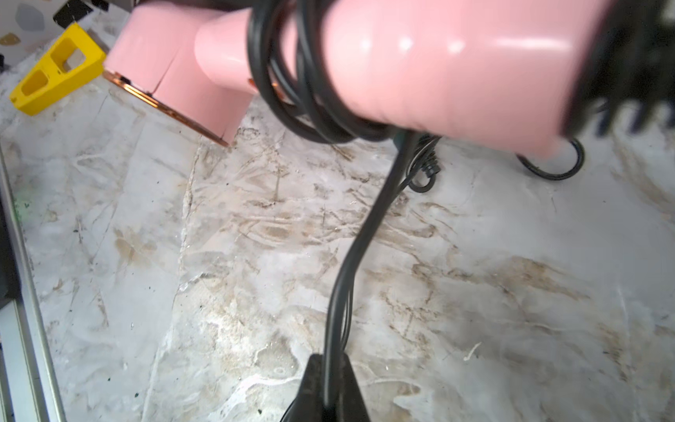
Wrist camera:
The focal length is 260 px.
(1) Can you estimate how far the point at (204, 138) is from the point at (341, 48) in inches? Reply in plain English.
Solution: The 3D distance between the point at (341, 48) and the point at (204, 138) comes to 10.2 inches.
(2) The point at (137, 399) vs the point at (204, 138), which is nearer the lens? Reply in plain English.
Solution: Of the point at (137, 399) and the point at (204, 138), the lower depth value goes to the point at (137, 399).
(3) If I'm looking through this camera, how far away is the point at (61, 4) in inches? Reply in plain English.
Solution: The point at (61, 4) has a depth from the camera of 16.4 inches.
(4) Report the point-to-point distance between the point at (137, 399) and the point at (61, 4). Give it in inches. Reply in plain English.
Solution: The distance from the point at (137, 399) to the point at (61, 4) is 22.6 inches.
(5) How far from the camera would you say the point at (317, 174) is in inches? Reply in plain English.
Solution: The z-distance from the camera to the point at (317, 174) is 10.2 inches.
